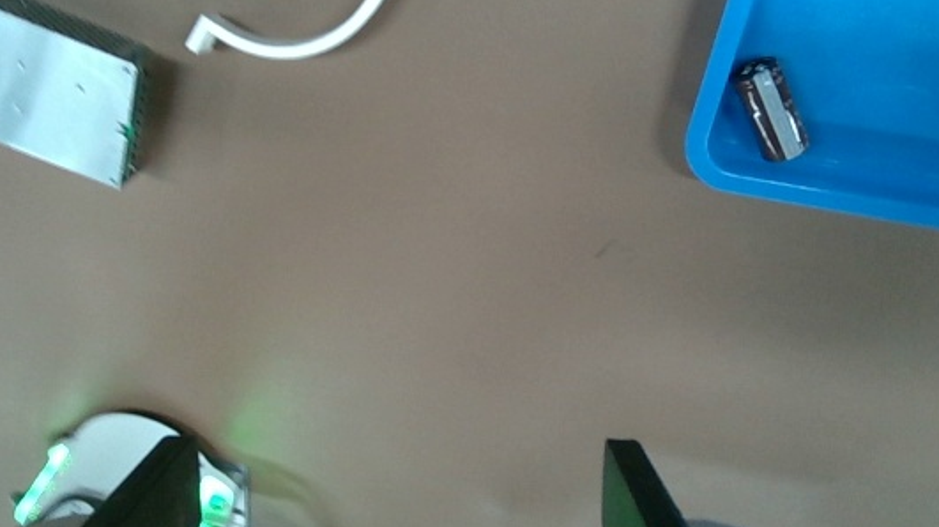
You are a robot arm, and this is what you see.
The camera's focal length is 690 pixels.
(1) Suppose the picture were reflected as in a mirror. Where would the white curved strip sit relative to the gripper, right or left?
Solution: right
(2) Cutting the print down the middle and keeping only the left piece, would you still have most of the white curved strip?
Solution: yes
